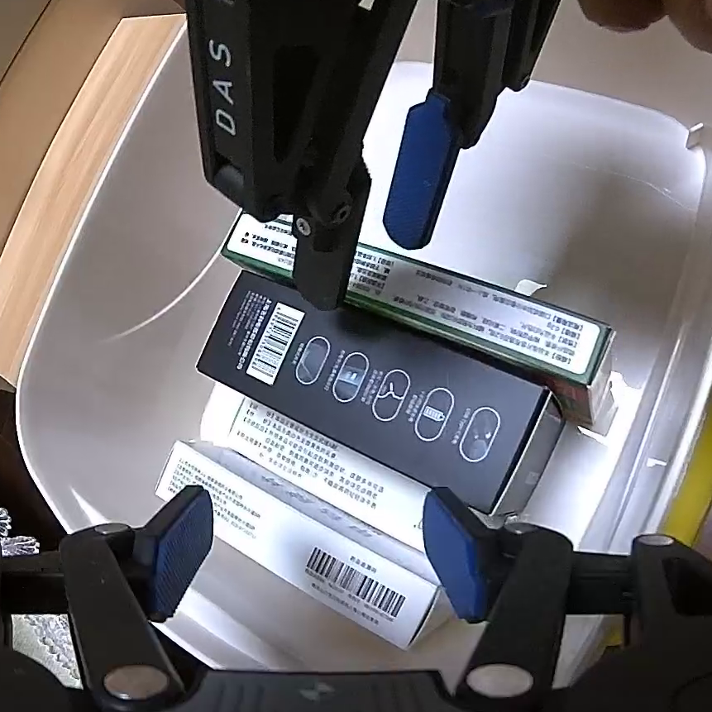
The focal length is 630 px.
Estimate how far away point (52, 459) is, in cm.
23.1
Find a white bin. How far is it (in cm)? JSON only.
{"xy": [609, 184], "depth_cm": 25.8}
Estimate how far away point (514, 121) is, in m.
0.286
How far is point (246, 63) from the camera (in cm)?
9.2
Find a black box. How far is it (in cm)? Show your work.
Pixel: (435, 412)
Edge pixels: (354, 448), (411, 330)
Size in pixels = sqrt((411 - 354)^2 + (448 - 330)^2) = 131 px
True size ≈ 4.3 cm
Distance from the camera = focal length * true size / size in pixels = 630 * 4.3 / 131 = 20.7 cm
